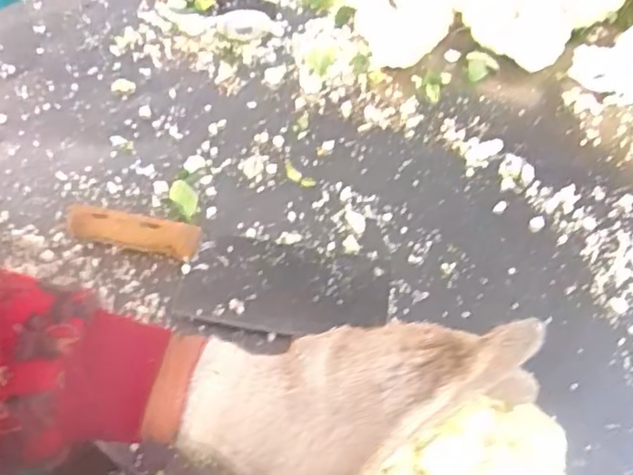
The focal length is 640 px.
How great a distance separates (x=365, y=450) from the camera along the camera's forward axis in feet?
1.016

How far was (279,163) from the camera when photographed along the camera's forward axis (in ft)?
2.180

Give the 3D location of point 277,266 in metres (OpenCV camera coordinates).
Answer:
(-0.035, 0.026, 0.571)

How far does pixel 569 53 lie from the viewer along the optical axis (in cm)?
79.2

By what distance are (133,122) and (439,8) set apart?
1.330ft

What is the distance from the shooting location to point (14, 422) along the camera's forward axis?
30.0 cm

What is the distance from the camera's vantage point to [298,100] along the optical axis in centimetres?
72.1

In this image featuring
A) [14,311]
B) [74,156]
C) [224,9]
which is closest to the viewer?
[14,311]

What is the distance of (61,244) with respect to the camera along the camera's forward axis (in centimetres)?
58.6

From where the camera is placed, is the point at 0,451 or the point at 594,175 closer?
the point at 0,451

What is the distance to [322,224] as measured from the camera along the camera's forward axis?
2.035 feet

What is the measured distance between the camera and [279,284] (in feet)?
1.840

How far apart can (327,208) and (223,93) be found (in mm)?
205

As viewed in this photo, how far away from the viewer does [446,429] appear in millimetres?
337

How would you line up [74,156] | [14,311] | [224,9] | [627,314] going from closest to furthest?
[14,311]
[627,314]
[74,156]
[224,9]

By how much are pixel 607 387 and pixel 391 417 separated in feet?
0.970

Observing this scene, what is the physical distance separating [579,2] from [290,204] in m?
0.509

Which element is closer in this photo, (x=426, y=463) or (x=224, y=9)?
(x=426, y=463)

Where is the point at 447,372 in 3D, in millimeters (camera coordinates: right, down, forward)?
(66, 68, 321)

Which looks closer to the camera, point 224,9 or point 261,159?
point 261,159

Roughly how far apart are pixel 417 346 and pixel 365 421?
2.33 inches

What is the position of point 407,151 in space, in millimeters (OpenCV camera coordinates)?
(99, -93, 688)

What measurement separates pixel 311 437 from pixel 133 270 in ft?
1.026
